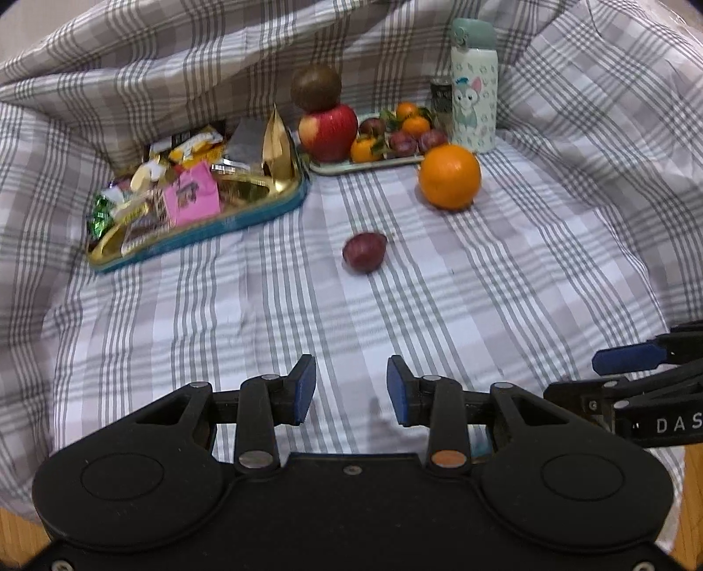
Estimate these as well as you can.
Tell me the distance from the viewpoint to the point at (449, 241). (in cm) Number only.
32
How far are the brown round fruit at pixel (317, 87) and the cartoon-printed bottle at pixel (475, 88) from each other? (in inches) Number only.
8
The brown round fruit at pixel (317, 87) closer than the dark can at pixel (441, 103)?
Yes.
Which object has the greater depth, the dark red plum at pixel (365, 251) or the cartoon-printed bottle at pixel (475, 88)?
cartoon-printed bottle
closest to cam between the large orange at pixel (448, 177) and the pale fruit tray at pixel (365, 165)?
large orange
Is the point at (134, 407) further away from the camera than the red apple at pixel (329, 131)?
No.
